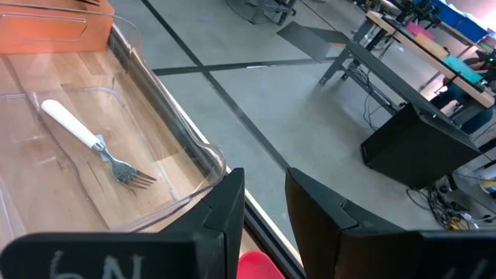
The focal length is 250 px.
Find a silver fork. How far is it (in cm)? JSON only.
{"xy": [128, 175], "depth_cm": 29.1}
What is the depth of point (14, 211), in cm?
22.6
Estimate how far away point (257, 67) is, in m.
2.355
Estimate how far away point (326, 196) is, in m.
0.078
